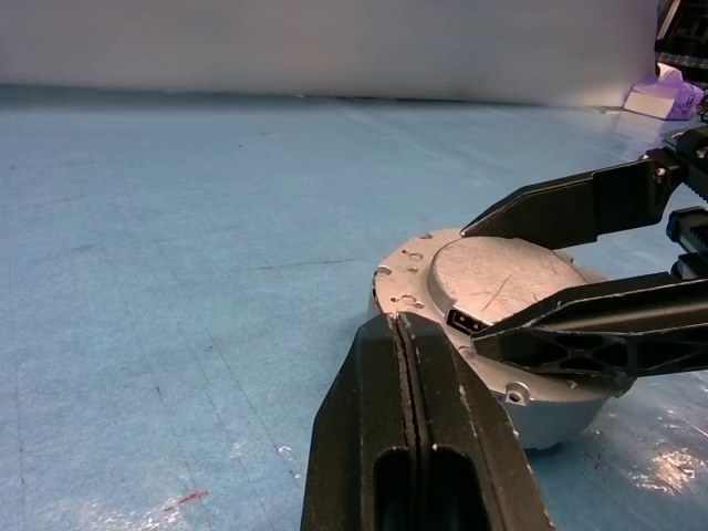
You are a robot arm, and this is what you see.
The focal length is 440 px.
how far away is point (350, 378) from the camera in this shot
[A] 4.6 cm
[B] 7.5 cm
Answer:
B
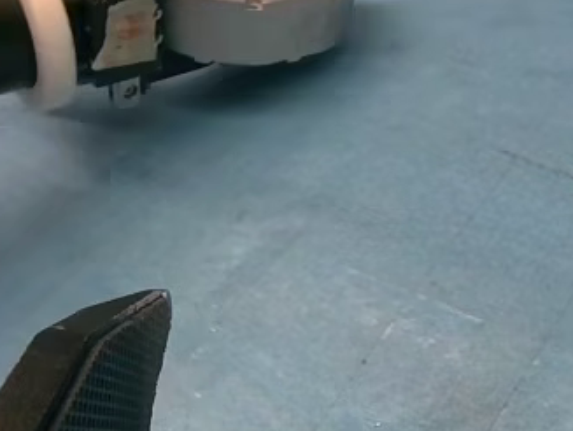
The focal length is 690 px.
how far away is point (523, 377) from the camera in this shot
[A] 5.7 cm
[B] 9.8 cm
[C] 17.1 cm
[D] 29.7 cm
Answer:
C
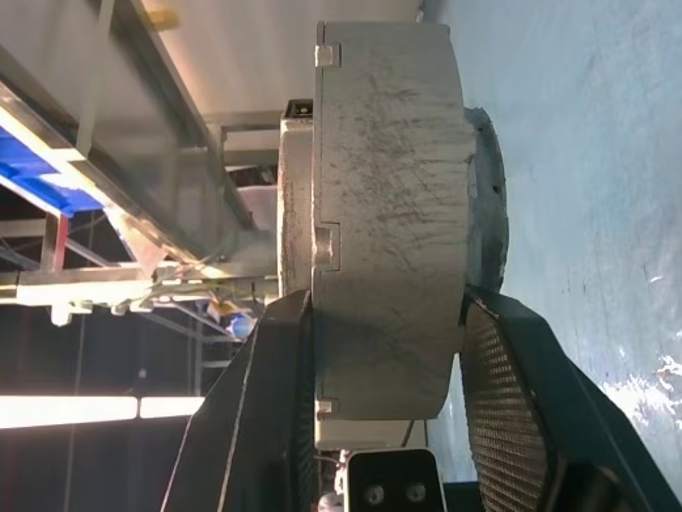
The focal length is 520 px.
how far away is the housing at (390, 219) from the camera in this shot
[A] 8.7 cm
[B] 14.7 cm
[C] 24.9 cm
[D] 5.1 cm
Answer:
A
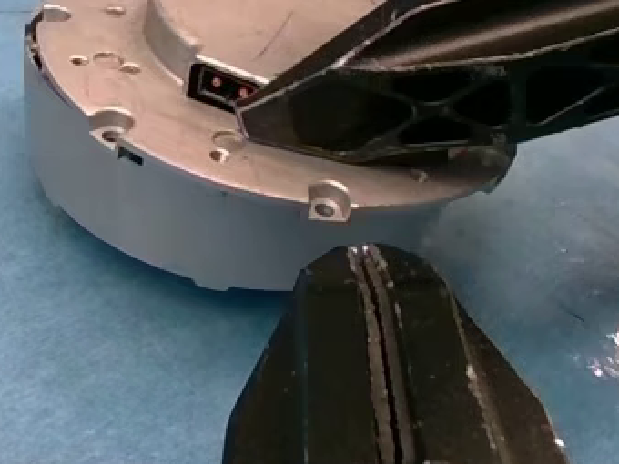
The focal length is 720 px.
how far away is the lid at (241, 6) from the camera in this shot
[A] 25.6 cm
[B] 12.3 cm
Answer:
B
